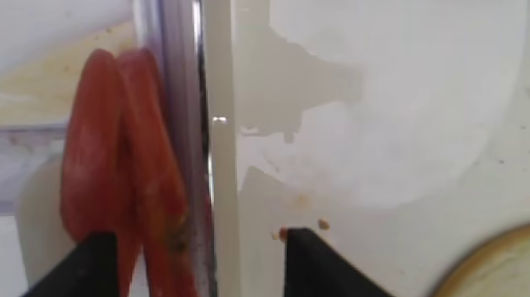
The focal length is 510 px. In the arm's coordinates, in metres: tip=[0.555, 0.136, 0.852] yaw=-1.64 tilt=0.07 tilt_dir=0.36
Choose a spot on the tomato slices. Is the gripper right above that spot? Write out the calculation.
Tomato slices: at (136, 237)
Where the gripper would land: (205, 168)
Offset right in the picture ≈ -0.020 m
Offset up in the picture ≈ -0.007 m
Picture right, in the arm's axes = (cos(yaw), sin(yaw)) = (cos(-1.64), sin(-1.64)) = (-0.069, -0.998)
Picture up, in the arm's axes = (-sin(yaw), cos(yaw)) = (0.998, -0.069)
Move = offset right * picture right + offset up * picture up = -0.020 * (-0.069, -0.998) + (-0.007) * (0.998, -0.069) = (-0.006, 0.020) m
Goal = tip + move = (0.555, 0.136) + (-0.006, 0.020) = (0.549, 0.156) m
Distance to move = sqrt((-0.006)^2 + 0.020^2) = 0.021 m
Lined up (within 0.02 m)? 0.021 >= 0.02, so no
